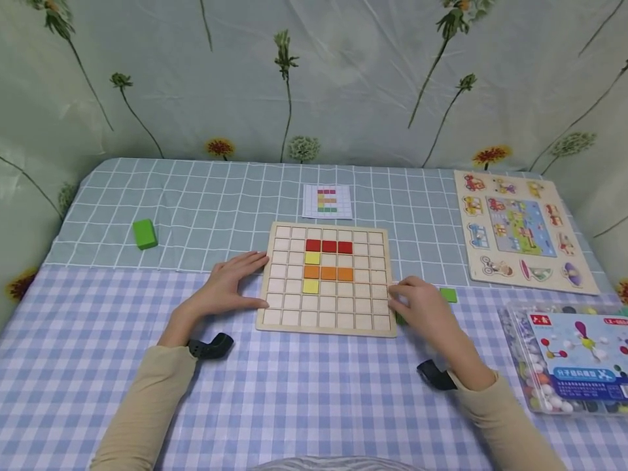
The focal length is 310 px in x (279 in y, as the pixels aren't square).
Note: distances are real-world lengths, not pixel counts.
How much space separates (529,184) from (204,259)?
70.2 centimetres

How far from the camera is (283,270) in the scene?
21.06 inches

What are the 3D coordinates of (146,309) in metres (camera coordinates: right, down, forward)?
(-0.267, 0.131, 0.489)

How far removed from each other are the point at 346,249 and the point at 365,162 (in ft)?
0.958

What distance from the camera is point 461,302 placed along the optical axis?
522 mm

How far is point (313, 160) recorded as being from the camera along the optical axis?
0.721 meters

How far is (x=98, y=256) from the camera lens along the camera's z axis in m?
0.535

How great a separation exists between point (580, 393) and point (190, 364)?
1.724 feet

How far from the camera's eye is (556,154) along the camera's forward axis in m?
0.714

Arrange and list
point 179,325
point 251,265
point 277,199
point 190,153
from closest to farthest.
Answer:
point 179,325
point 251,265
point 277,199
point 190,153

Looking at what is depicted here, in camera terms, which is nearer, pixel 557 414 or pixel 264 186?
pixel 557 414

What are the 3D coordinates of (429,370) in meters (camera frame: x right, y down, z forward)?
(0.164, 0.212, 0.433)

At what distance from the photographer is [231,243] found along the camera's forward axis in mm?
561

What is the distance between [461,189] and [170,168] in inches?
24.65

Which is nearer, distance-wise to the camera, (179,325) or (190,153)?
(179,325)

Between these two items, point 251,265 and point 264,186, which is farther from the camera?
point 264,186

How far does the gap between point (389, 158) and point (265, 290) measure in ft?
1.492

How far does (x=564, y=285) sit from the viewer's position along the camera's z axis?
539 millimetres

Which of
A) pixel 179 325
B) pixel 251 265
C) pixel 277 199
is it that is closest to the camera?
pixel 179 325

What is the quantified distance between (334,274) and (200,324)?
0.770ft

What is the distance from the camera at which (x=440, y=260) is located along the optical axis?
566 millimetres

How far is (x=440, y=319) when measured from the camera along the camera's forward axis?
0.410 m

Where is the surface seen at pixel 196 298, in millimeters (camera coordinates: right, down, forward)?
(-172, 102, 447)
